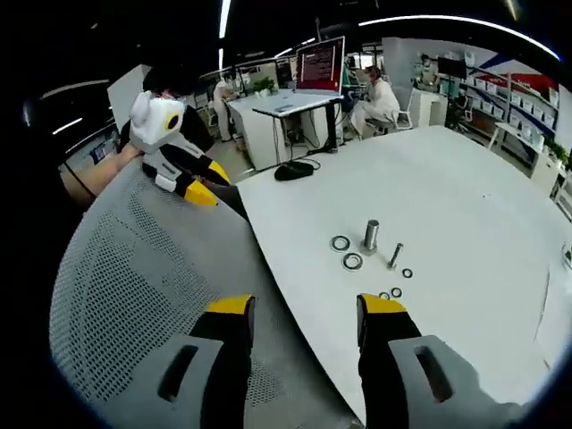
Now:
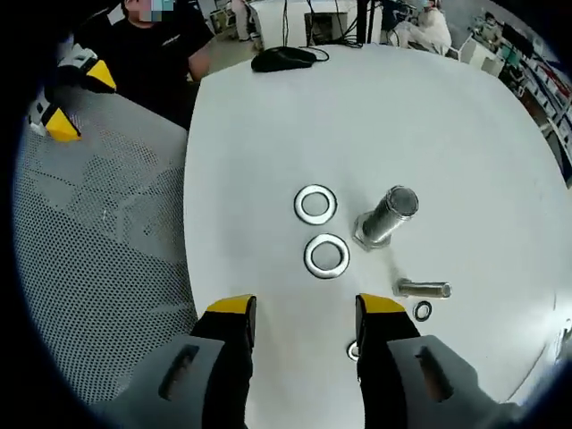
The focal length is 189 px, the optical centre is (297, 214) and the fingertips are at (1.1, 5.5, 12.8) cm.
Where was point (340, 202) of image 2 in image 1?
[351, 239]
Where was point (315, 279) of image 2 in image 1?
[350, 271]
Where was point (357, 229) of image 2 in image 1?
[361, 246]
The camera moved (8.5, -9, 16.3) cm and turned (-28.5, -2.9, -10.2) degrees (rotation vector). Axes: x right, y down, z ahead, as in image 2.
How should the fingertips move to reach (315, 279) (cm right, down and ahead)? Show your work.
Same point in image 1: (350, 271)
Lens distortion: small
Corrected for the turn = (350, 271) rotated by (28.5, 2.9, 10.2) degrees = (356, 185)
Shift in y = 185 - 279 = -94 px
Pixels from centre = 185 - 214 = -29 px
Depth = (focal length * move down - pixels from centre * move ahead) / shift = (189 * (-9) - (-29) * 16.3) / (-94) = (-1701 - (-472.7)) / (-94) = -1228.3 / (-94) = 13.1 cm
Right of the camera: about 1.4 cm
Down from the camera: about 4.7 cm
Offset = (right, down, depth) - fingertips = (1.4, 4.7, 13.1) - (1.1, 5.5, 12.8) = (0.3, -0.8, 0.3) cm
Between the fingers? yes
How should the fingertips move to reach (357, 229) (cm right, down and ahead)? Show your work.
Same point in image 1: (361, 246)
Lens distortion: too large to triangulate
Depth by eye: about 14.0 cm
Right of the camera: about 4.6 cm
Down from the camera: about 1.1 cm
Offset = (right, down, depth) - fingertips = (4.6, 1.1, 14.0) - (1.1, 5.5, 12.8) = (3.5, -4.4, 1.2) cm
Between the fingers? no
